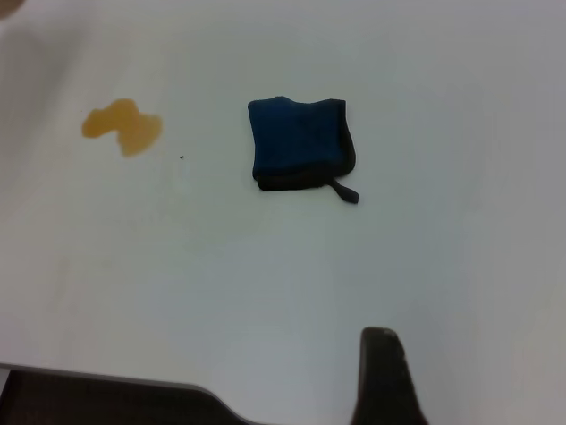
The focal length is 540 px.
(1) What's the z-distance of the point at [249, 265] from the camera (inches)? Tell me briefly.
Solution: Along the camera's viewing axis, the point at [249, 265] is 20.5 inches out.
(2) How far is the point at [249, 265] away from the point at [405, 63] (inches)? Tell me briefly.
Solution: The distance separating the point at [249, 265] and the point at [405, 63] is roughly 12.6 inches.
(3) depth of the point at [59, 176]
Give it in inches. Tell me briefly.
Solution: The camera sees the point at [59, 176] at a depth of 23.2 inches.
